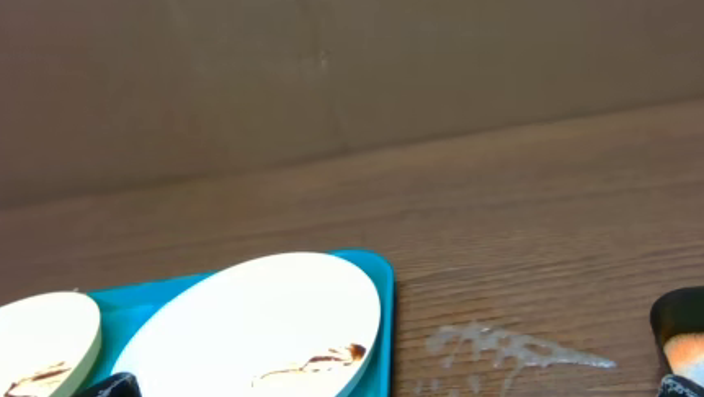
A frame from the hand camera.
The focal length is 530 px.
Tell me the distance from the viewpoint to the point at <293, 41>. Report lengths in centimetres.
~59.0cm
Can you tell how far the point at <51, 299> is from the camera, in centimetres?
~47.8cm
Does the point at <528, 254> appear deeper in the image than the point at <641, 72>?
No
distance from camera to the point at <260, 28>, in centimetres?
~59.0cm
